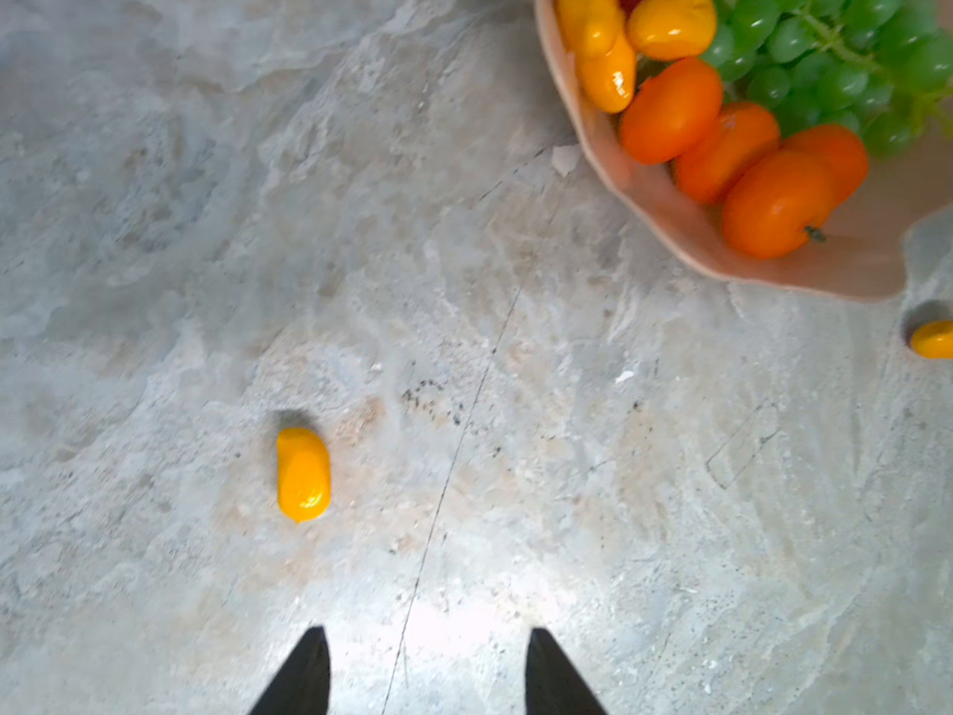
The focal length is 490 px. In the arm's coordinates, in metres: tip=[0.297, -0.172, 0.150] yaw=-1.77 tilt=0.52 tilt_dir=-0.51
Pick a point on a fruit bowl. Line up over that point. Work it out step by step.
Fruit bowl: at (852, 266)
Spot straight below the gripper: (369, 493)
Error right in the image ~ 0.215 m
Error up in the image ~ 0.097 m
Image right, in the arm's axes = (cos(yaw), sin(yaw)) = (cos(-1.77), sin(-1.77)) = (-0.198, -0.980)
Image up, in the arm's axes = (-sin(yaw), cos(yaw)) = (0.980, -0.198)
Move = error right * image right + error up * image up = 0.215 * (-0.198, -0.980) + 0.097 * (0.980, -0.198) = (0.052, -0.230) m
Target = tip + move = (0.297, -0.172) + (0.052, -0.230) = (0.349, -0.402) m
Distance to move = sqrt(0.052**2 + (-0.230)**2) = 0.236 m
Lined up before moving (within 0.02 m)? 0.236 >= 0.02, so no
